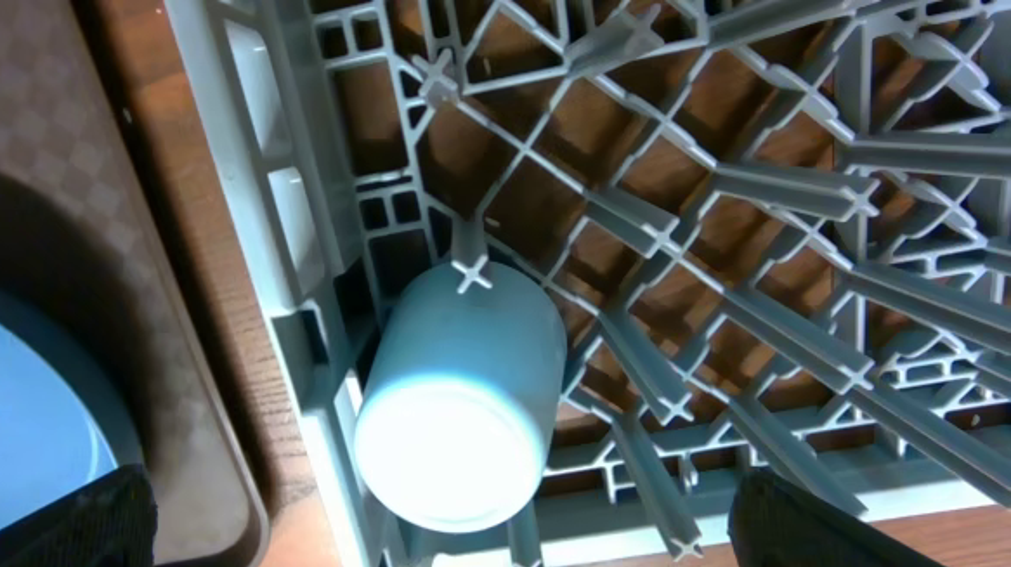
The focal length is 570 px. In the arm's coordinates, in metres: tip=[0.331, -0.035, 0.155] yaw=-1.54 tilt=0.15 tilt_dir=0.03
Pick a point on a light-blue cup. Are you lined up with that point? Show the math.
Light-blue cup: at (462, 397)
Where the gripper would land: (451, 374)
Offset right in the picture ≈ 0.003 m
Offset up in the picture ≈ -0.006 m
Picture right, in the arm's axes = (cos(yaw), sin(yaw)) = (cos(-1.54), sin(-1.54)) = (0.031, -1.000)
Picture up, in the arm's axes = (-sin(yaw), cos(yaw)) = (1.000, 0.031)
Move = offset right * picture right + offset up * picture up = 0.003 * (0.031, -1.000) + (-0.006) * (1.000, 0.031) = (-0.006, -0.003) m
Goal = tip + move = (0.331, -0.035) + (-0.006, -0.003) = (0.325, -0.038) m
Length of the move = sqrt((-0.006)^2 + (-0.003)^2) = 0.007 m
Lined up (within 0.02 m)? 0.007 < 0.02, so yes
